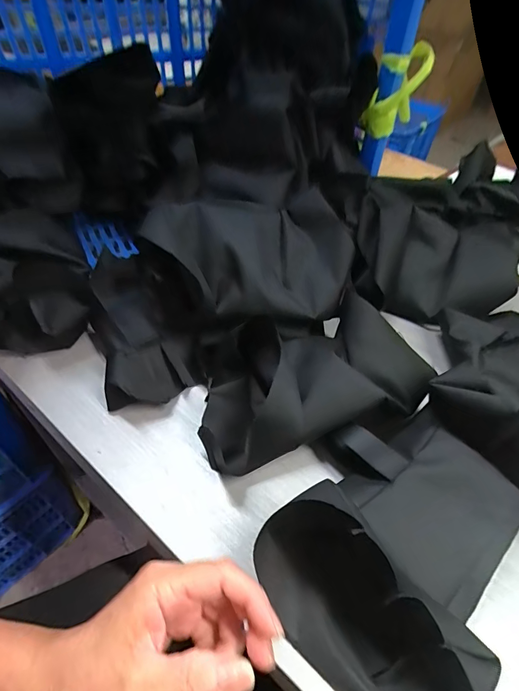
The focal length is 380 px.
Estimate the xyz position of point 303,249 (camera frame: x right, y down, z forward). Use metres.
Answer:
(0.051, -0.112, 0.447)

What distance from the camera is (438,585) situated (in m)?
0.28

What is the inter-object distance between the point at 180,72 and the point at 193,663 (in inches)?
32.27

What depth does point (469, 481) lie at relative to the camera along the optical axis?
0.31m

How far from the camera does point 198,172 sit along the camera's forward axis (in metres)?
0.53

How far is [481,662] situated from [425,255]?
17.01 inches

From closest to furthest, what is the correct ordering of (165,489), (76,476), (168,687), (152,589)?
(168,687) → (152,589) → (165,489) → (76,476)

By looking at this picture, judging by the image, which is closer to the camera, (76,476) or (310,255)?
(310,255)

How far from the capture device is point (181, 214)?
42.1 centimetres

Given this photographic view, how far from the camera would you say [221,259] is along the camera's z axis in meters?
0.41

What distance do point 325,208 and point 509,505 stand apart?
1.113 feet

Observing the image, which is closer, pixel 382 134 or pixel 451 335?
pixel 451 335

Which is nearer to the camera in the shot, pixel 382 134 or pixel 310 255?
pixel 310 255

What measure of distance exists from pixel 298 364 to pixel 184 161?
0.32 m

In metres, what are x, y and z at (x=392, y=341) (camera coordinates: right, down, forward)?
(0.138, -0.004, 0.396)

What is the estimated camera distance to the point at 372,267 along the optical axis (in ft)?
1.67

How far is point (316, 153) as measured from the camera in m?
0.53

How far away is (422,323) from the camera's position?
510mm

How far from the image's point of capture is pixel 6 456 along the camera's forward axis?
68.0cm

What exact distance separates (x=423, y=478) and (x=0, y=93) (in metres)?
0.60

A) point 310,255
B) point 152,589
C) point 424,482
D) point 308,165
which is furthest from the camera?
point 308,165

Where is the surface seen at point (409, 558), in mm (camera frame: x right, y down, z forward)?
(113, 160, 288)

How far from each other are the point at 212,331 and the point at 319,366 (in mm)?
121
